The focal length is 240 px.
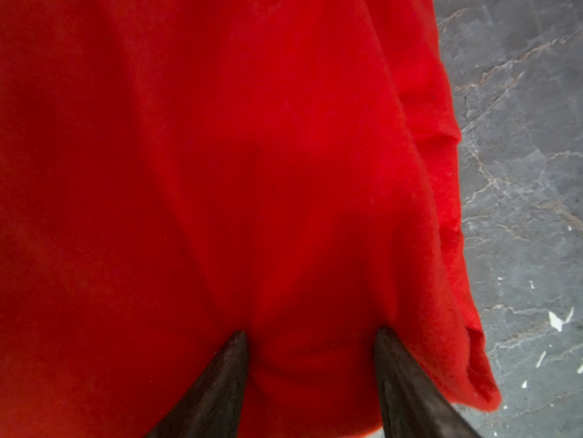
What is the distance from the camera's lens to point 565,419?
106 mm

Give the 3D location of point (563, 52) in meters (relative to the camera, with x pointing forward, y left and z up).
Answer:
(0.091, -0.114, 0.065)

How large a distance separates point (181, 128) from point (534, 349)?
171 mm

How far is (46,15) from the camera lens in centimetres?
8.9

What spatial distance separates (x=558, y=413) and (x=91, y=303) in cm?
19.9

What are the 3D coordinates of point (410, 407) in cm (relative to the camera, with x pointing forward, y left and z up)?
(6.1, -3.0, -4.4)

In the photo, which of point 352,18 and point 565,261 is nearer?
point 352,18

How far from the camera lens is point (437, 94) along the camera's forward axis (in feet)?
0.28

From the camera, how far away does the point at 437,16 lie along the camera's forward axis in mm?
93

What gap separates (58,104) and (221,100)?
56mm

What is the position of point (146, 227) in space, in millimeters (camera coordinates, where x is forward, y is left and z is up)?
(92, 51, -3)

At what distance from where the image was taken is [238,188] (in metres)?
0.09

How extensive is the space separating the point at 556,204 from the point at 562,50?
2.39 inches

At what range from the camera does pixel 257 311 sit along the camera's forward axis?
0.305ft

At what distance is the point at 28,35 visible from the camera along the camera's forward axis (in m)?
0.09

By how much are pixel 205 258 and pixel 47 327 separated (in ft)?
0.18

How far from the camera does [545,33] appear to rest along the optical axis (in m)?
0.09

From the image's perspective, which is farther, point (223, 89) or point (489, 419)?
point (489, 419)

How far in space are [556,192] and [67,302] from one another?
0.636 feet

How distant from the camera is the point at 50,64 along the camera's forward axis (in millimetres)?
90
